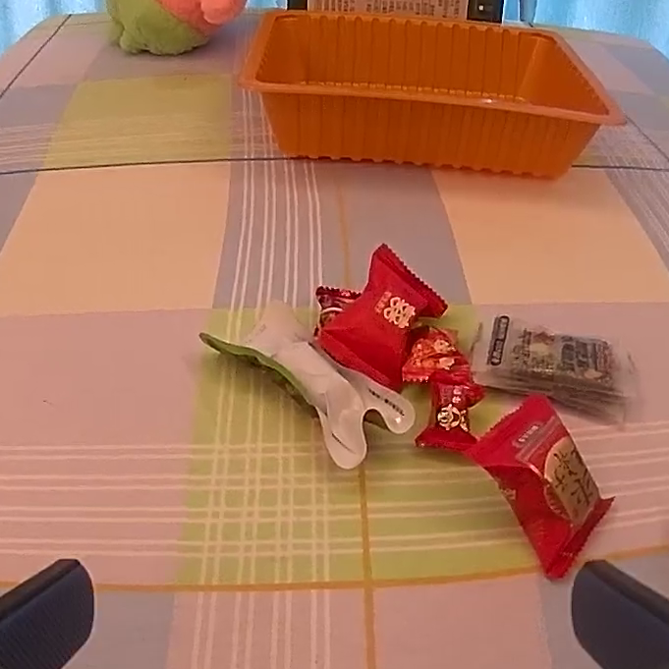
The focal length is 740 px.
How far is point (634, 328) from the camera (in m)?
0.405
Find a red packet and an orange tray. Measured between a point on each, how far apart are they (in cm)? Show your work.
Red packet: at (530, 457), depth: about 28.2 cm
Orange tray: at (329, 107), depth: about 46.8 cm
Gap in the image plane: about 23.0 cm
Depth gap = 46.8 - 28.2 = 18.6 cm
Total distance = sqrt(gap in the image plane^2 + depth gap^2) = sqrt(23.0^2 + 18.6^2) = 29.6 cm
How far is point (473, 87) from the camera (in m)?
0.622
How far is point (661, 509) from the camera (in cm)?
31.2
